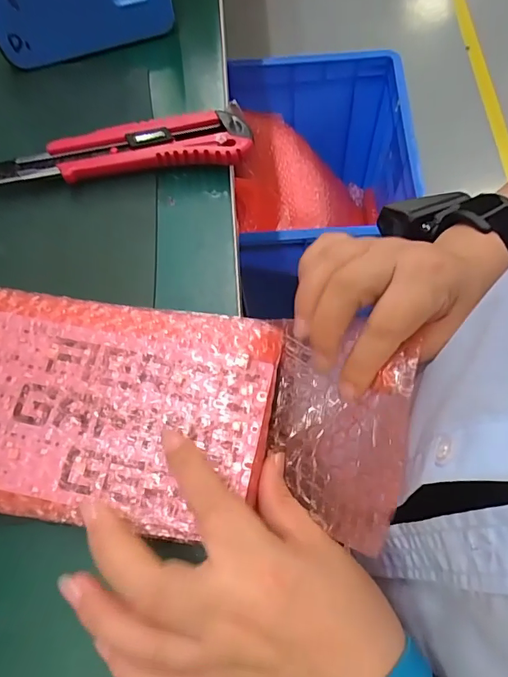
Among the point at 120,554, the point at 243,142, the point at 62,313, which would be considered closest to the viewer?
the point at 120,554

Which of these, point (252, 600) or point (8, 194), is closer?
point (252, 600)

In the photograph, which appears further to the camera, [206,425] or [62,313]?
[62,313]

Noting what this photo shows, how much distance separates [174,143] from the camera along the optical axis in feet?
1.02

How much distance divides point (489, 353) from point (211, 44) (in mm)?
418

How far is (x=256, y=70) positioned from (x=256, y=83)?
25 mm

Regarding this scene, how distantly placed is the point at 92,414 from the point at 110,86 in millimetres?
264

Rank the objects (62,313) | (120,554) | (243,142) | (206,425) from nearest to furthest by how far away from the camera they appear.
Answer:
(120,554), (206,425), (62,313), (243,142)

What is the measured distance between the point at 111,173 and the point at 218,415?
18.6 centimetres

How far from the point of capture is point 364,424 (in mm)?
220

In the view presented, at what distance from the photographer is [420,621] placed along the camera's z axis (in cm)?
21.8

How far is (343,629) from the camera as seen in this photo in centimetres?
17.2

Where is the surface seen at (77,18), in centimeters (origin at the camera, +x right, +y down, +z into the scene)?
(-12.3, -22.2, 34.4)

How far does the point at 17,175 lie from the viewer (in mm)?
314

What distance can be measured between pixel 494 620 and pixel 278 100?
3.247 feet

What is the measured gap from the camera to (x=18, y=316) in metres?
0.26

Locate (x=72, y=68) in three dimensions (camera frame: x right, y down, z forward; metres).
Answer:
(-0.136, -0.201, 0.366)

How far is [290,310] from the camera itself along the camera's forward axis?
81.5 centimetres

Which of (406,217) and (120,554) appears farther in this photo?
(406,217)

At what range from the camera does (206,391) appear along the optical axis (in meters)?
0.24

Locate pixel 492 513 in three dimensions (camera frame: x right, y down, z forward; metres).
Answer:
(0.090, 0.067, 0.158)

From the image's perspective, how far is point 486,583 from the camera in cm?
15.5

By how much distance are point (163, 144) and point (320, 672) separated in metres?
0.31
